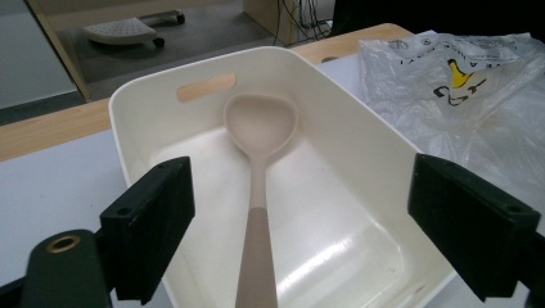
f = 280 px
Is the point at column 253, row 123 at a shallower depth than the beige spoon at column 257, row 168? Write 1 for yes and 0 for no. 0
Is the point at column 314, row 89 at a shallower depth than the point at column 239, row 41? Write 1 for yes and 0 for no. 1
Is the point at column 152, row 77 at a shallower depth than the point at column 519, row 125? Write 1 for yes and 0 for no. 1
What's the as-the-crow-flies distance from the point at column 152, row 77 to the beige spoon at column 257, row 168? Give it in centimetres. 13.4 centimeters
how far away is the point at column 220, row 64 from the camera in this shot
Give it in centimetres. 30.0 centimeters
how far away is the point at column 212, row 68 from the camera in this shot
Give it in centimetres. 29.7 centimeters
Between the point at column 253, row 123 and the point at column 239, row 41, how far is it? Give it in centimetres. 157.4 centimeters
